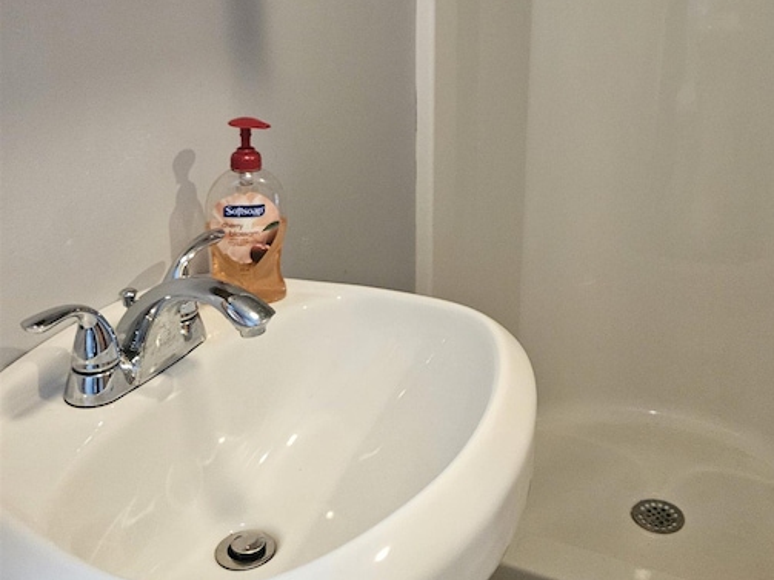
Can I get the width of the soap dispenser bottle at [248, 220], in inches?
About 3 in
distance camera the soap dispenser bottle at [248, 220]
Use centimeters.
About 116 cm
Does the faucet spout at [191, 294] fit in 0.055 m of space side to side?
Yes
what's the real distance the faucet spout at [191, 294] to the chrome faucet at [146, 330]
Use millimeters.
About 53 mm
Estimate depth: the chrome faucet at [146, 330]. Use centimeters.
About 105 cm
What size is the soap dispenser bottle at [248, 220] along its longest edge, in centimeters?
About 17 cm
